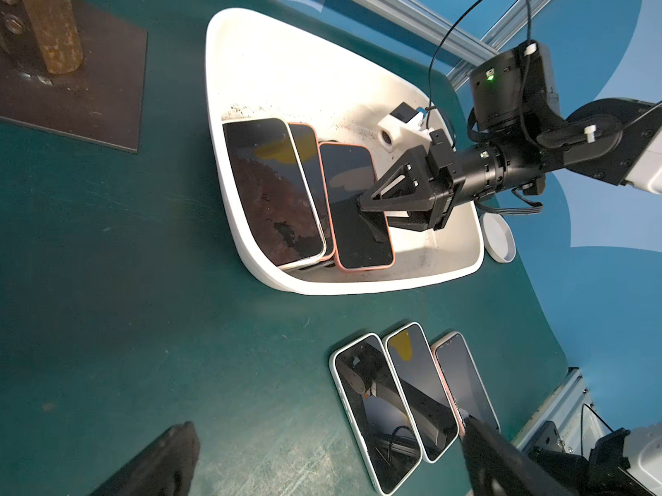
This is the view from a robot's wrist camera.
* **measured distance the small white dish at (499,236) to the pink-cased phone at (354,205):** 16.0 in
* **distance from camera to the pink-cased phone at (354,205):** 12.8 in
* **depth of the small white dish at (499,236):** 22.7 in
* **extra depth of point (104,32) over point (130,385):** 3.2 in
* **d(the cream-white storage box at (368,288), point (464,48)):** 23.2 in
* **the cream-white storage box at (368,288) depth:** 10.0 in
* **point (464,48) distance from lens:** 23.5 in
